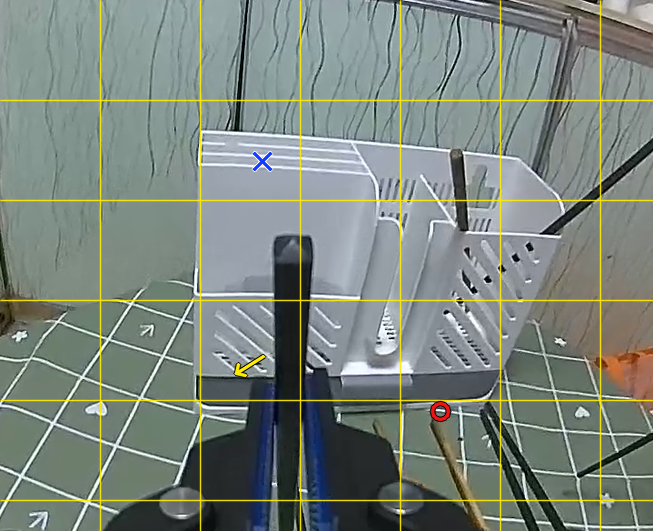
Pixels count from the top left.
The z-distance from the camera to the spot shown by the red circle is 16.8 in.
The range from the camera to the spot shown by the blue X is 12.9 in.
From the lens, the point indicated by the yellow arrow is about 14.6 in away.
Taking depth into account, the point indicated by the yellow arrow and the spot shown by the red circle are 6.6 in apart.
